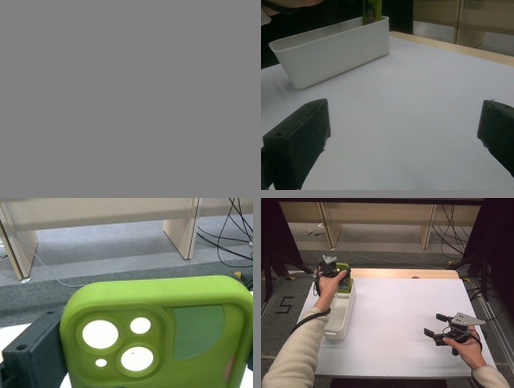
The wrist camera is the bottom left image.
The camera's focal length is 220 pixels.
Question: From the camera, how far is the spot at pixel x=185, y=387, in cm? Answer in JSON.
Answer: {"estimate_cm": 9.2}

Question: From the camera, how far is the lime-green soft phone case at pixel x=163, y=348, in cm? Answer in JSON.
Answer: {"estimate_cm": 8.3}

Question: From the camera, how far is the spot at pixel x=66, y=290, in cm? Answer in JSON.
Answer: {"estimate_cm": 146.7}

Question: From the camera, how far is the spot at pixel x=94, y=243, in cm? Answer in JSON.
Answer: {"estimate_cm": 197.3}

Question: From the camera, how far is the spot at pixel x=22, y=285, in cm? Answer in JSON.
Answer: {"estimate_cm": 151.7}

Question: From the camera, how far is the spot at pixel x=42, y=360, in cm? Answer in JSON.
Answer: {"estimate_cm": 7.1}

